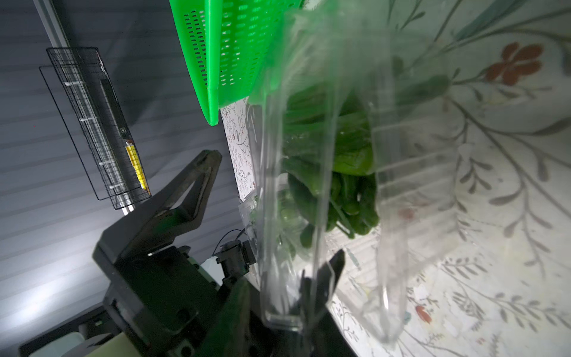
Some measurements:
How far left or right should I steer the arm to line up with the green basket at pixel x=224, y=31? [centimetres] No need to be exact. Left by 4 centimetres.
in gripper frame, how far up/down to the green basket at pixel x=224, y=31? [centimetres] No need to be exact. Up by 11 centimetres.
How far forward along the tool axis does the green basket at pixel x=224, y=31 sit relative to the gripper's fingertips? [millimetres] 135 millimetres.
